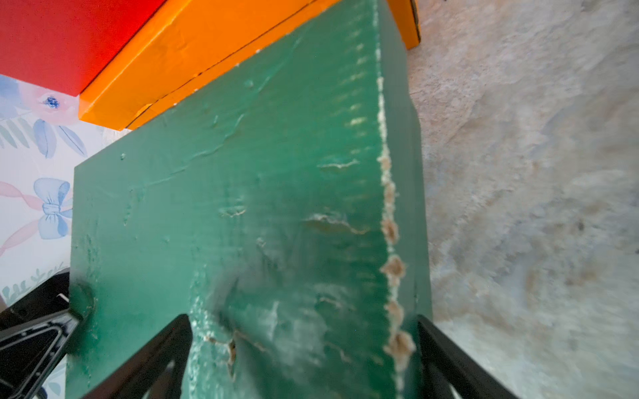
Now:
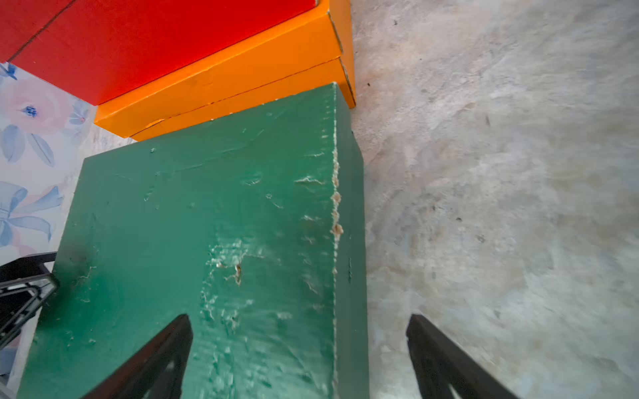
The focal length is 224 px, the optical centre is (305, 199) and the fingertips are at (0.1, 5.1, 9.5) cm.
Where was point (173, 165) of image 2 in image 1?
[145, 177]
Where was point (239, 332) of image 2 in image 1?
out of view
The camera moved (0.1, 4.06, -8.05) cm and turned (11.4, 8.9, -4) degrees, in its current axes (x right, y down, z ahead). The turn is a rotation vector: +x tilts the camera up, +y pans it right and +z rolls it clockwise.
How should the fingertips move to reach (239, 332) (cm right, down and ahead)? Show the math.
Match in image 1: out of view, so can't triangulate
Estimated depth ≈ 14.6 cm
Right of the camera ≈ -4.3 cm
Down from the camera ≈ 8.0 cm
From the fingertips = (right, down, depth) - fingertips = (-4.3, 8.0, 14.6) - (0.1, 5.1, 9.5) = (-4.4, 2.9, 5.1) cm
Would the fingertips close on that exact spot? no
